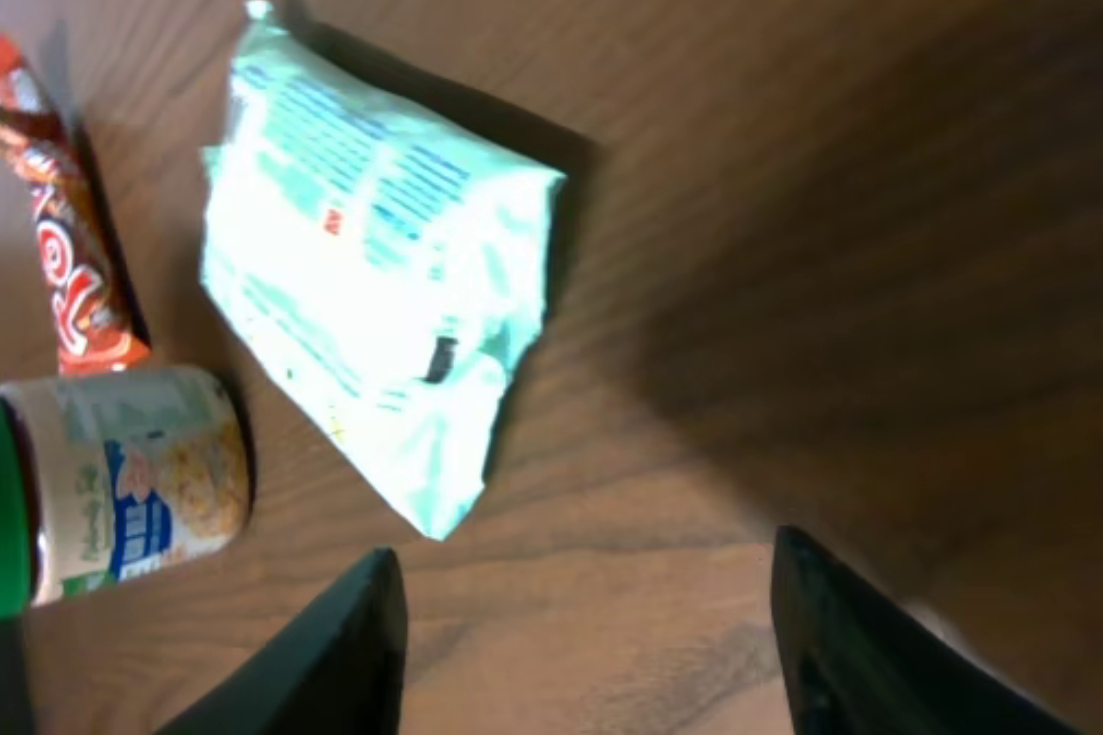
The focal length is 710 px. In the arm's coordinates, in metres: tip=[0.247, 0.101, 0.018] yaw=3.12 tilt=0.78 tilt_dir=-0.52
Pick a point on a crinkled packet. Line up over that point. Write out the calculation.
Crinkled packet: at (378, 214)
Spot straight below the gripper: (699, 535)
Offset right in the picture ≈ -0.057 m
Offset up in the picture ≈ 0.055 m
Picture right, in the arm's axes = (cos(yaw), sin(yaw)) = (cos(3.12), sin(3.12)) = (-1.000, 0.022)
Picture up, in the arm's axes = (-sin(yaw), cos(yaw)) = (-0.022, -1.000)
Move = offset right × picture right + offset up × picture up = -0.057 × (-1.000, 0.022) + 0.055 × (-0.022, -1.000) = (0.056, -0.056) m
New position = tip + move = (0.247, 0.101) + (0.056, -0.056) = (0.303, 0.045) m
Distance to move = √(0.056² + (-0.056)²) = 0.079 m
Lined up already (within 0.02 m)? 0.079 ≥ 0.02, so no
